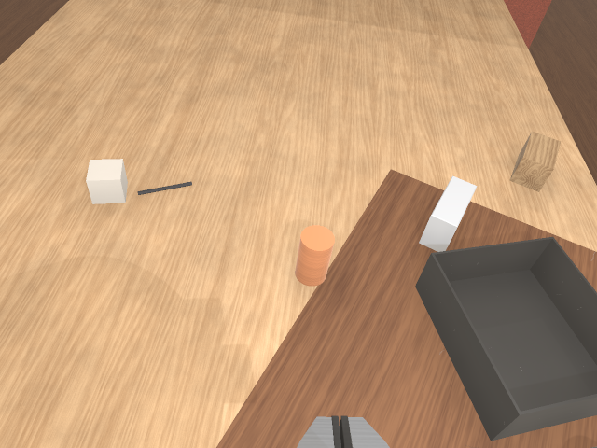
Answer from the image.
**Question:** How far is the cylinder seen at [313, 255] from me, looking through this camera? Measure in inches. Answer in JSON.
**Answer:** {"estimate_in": 16.9}

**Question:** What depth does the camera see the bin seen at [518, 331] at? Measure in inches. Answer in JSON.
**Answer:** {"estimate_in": 17.6}

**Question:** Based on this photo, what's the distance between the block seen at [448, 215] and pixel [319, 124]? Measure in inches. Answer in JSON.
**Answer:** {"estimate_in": 9.4}

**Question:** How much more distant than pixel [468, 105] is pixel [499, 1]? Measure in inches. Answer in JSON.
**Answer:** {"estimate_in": 12.0}

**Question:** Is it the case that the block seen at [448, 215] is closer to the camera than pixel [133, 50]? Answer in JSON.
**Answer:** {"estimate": true}

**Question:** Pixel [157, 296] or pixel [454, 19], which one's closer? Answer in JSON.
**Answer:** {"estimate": "pixel [157, 296]"}

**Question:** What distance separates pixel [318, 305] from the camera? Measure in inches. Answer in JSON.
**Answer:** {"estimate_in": 17.6}

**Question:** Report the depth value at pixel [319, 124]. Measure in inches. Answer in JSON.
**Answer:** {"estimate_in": 25.5}

